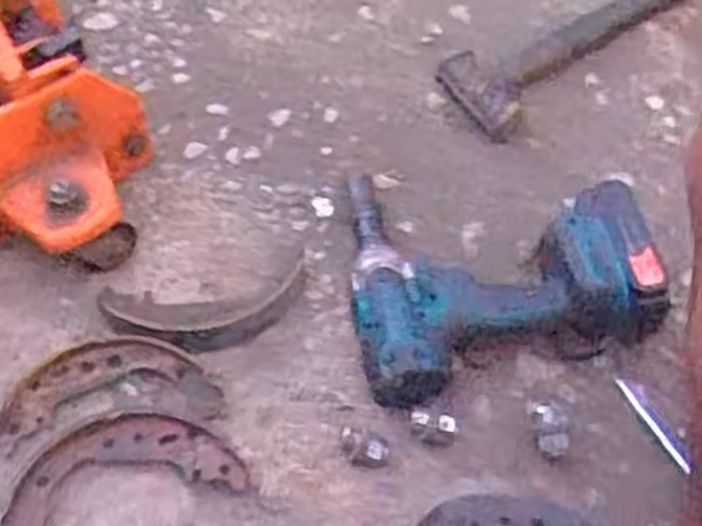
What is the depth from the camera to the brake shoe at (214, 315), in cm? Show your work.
Opposite edges: (98, 310), (307, 273)
Actual size across the line of sight ≈ 17.4 cm
Size in pixels = √((307 − 98)² + (310 − 273)²) = 212 px
Focal length ≈ 960 px
Distance from the camera = focal length × actual size ÷ size in pixels = 960 × 17.4 ÷ 212 = 78.8 cm
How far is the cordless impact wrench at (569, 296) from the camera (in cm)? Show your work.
Opposite edges: (350, 292), (668, 292)
Actual size across the line of sight ≈ 26.0 cm
Size in pixels = 668 − 350 = 318 px
Distance from the camera = focal length × actual size ÷ size in pixels = 960 × 26.0 ÷ 318 = 78.5 cm
